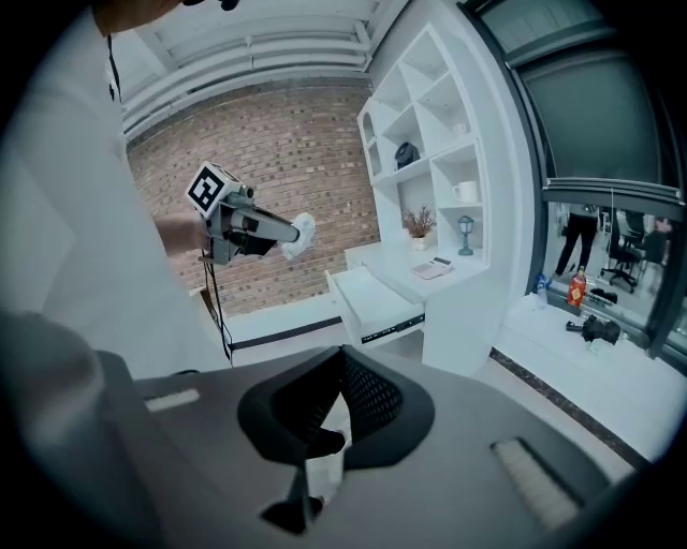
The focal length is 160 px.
(1) Estimate the distance from the camera to the surface at column 294, row 269.
a) 2.2 m
b) 1.5 m
Solution: b
(2) Give me the direct distance from the surface at column 293, row 286 to the surface at column 252, row 191.
a) 0.7 m
b) 2.5 m
c) 1.3 m
d) 4.6 m
Solution: c
(3) How far does the surface at column 293, row 286 lie from the point of view of this shot?
a) 0.7 m
b) 1.5 m
Solution: b
(4) Which is more close to camera, the surface at column 252, row 191 or the surface at column 232, row 325?
a) the surface at column 252, row 191
b) the surface at column 232, row 325
Solution: a
(5) depth from camera for the surface at column 355, row 231
a) 5.1 m
b) 9.3 m
c) 2.8 m
d) 1.5 m
Solution: d
(6) What's the depth of the surface at column 419, row 344 in this frame?
a) 2.4 m
b) 5.0 m
c) 1.2 m
Solution: c
